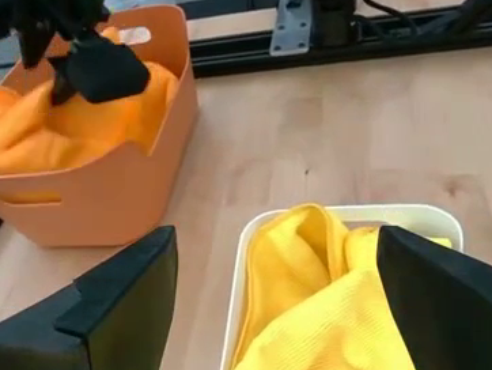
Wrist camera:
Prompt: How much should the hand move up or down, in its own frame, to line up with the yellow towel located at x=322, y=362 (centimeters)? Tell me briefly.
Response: Roughly 11.9 cm down.

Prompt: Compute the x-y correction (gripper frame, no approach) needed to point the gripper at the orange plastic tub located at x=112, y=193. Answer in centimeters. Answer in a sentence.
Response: To center the orange plastic tub located at x=112, y=193 on the tool axis, the gripper moves 11.4 cm to the left and 8.0 cm down.

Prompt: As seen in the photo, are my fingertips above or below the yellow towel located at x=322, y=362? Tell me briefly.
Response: In the photo, the fingertips are above the yellow towel located at x=322, y=362.

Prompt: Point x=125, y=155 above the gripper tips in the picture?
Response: Yes.

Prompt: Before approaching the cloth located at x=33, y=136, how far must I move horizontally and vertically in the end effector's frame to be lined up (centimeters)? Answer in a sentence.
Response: In the gripper's frame, pointing the fingers straight at the cloth located at x=33, y=136 calls for a shift of 18.9 cm to the left and 4.2 cm down.

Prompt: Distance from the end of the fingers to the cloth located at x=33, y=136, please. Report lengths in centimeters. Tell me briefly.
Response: About 33.5 cm straight-line.

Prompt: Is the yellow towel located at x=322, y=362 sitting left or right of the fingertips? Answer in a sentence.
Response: That's right.

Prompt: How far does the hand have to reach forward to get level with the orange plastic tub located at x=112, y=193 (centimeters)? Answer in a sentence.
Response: The orange plastic tub located at x=112, y=193 is 23.8 cm ahead.

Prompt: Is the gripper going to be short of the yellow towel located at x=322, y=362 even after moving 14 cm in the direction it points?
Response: No.

